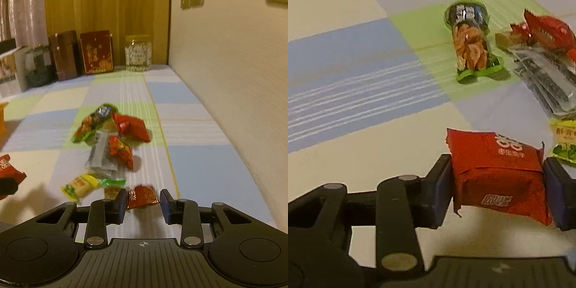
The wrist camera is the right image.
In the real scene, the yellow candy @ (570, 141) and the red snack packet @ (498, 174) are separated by 122 millimeters, point to point.
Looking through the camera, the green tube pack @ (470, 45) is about 290 millimeters away.
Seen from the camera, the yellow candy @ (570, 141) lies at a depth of 234 millimeters.
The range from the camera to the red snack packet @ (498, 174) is 136 millimeters.
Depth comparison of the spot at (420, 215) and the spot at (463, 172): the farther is the spot at (463, 172).
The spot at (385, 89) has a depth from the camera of 283 millimeters.
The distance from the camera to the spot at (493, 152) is 145 millimeters.
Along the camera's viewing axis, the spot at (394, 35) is 334 millimeters out.
